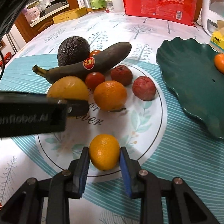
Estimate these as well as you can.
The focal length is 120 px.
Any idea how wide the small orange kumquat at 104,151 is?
approximately 0.029m
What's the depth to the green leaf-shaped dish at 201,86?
approximately 0.139m
